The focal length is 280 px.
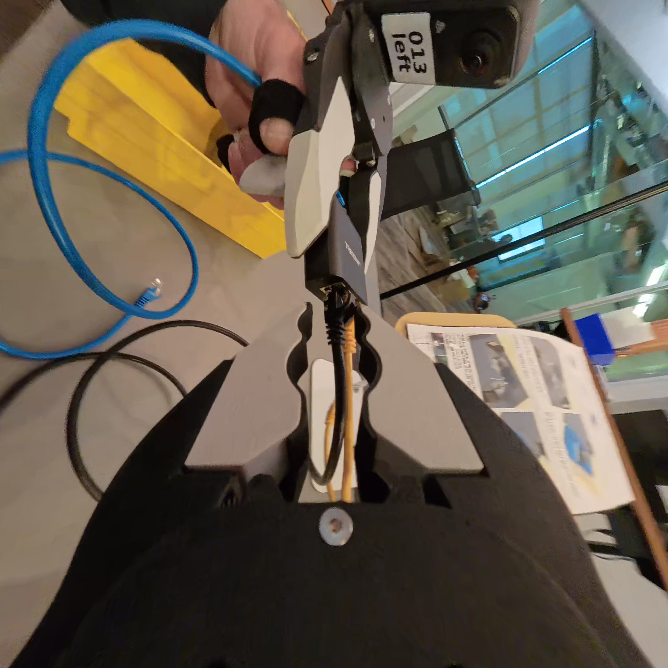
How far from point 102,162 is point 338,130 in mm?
337

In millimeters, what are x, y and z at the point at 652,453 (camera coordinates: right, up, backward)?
(1442, -540, -1270)

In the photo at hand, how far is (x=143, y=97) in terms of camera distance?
15.25 inches

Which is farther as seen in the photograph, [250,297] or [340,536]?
[250,297]

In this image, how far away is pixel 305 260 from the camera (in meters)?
0.145

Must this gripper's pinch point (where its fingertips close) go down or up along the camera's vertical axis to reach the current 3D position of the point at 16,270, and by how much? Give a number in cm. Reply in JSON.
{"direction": "up", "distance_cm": 4.1}

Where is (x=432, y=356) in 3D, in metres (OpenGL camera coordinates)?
(0.161, -0.036, -0.459)

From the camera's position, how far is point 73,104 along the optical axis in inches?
10.64

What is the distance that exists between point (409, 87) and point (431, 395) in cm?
580.8

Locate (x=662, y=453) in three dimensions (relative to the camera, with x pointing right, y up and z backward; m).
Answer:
(1.456, -0.532, -1.243)

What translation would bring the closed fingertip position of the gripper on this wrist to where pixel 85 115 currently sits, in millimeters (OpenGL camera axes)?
(-248, 203, -126)

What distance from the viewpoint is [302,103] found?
14.3 centimetres

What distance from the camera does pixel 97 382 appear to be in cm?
26.6

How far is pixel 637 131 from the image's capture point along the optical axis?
3634mm

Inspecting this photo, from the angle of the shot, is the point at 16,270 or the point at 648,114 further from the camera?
the point at 648,114

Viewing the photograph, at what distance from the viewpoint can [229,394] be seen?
0.081m

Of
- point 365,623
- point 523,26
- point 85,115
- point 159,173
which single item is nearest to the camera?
point 365,623

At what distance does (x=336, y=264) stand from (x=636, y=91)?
17.538ft

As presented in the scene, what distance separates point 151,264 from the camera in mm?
338

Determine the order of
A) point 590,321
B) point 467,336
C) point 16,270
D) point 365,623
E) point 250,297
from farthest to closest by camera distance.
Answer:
point 590,321 > point 467,336 > point 250,297 > point 16,270 > point 365,623

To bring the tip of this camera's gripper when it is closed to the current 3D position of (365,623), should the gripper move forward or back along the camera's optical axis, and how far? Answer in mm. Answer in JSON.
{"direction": "back", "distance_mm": 113}

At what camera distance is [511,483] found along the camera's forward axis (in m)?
0.060

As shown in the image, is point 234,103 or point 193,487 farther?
point 234,103

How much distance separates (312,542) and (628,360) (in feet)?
15.542

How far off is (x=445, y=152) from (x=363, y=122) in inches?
55.90

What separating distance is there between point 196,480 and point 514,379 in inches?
20.35

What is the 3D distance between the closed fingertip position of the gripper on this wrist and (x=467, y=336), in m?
0.404
